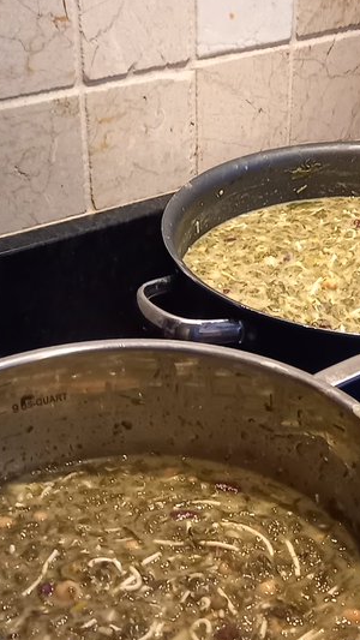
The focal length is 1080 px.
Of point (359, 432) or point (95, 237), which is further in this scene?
point (95, 237)

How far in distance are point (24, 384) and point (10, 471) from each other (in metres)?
0.09

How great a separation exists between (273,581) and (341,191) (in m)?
0.64

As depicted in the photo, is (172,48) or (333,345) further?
(172,48)

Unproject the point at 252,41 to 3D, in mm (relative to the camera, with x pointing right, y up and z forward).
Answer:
(78, 292, 1199)

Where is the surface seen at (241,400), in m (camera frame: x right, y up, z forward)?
(0.05, -0.06, 0.81)

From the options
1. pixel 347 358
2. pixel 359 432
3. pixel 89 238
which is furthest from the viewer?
pixel 89 238

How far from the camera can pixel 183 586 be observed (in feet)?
2.45

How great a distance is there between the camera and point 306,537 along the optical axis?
80cm

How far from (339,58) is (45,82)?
40cm

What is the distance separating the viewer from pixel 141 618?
713mm

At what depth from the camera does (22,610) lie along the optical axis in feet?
2.38

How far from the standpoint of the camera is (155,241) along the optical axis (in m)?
1.17

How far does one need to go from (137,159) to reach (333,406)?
52 centimetres

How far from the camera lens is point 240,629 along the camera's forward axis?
27.6 inches

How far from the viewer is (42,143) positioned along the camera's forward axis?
1.08 metres

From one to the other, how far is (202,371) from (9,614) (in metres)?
0.23

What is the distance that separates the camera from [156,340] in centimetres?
80

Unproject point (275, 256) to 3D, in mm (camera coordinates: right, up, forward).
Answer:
(103, 67, 1181)

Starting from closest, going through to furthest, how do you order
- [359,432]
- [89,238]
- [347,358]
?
[359,432] < [347,358] < [89,238]

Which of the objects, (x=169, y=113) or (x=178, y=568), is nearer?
(x=178, y=568)

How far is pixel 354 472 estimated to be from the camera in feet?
2.43

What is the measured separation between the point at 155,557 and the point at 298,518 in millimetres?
118
